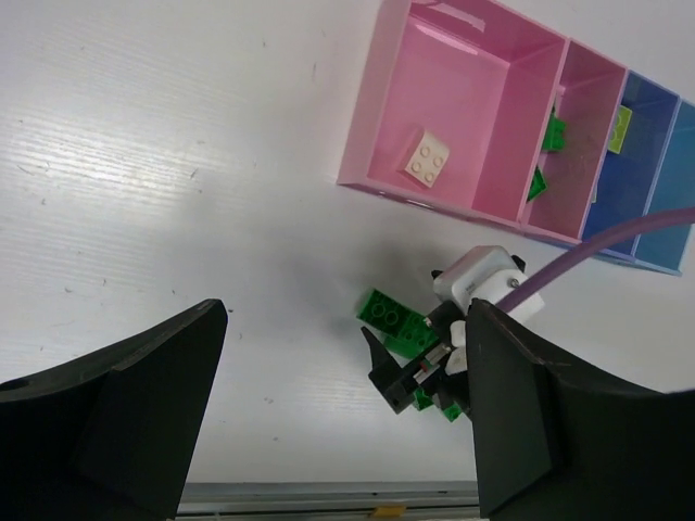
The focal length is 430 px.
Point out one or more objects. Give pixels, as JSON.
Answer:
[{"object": "wide pink tray", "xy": [380, 121]}]

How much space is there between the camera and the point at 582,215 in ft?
1.30

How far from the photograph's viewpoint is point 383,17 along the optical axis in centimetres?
35.3

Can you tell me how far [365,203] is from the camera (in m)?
0.40

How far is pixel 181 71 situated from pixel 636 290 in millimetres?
563

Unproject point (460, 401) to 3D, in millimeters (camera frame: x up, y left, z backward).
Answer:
(-91, -75, -282)

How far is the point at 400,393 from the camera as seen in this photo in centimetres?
27.5

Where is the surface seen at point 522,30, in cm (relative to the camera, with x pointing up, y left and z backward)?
(19.8, -14.9, -35.8)

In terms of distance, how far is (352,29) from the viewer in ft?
1.21

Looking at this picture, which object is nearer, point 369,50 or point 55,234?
point 55,234

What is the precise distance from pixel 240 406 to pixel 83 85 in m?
0.29

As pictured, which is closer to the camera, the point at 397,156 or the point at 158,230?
the point at 158,230

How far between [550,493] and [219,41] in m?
0.37

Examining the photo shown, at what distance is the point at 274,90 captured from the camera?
354mm

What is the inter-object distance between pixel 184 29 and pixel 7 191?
0.18m

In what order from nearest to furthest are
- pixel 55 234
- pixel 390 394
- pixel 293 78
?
pixel 390 394 < pixel 55 234 < pixel 293 78

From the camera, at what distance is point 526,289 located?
222 millimetres

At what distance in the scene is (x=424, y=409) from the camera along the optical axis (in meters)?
0.45
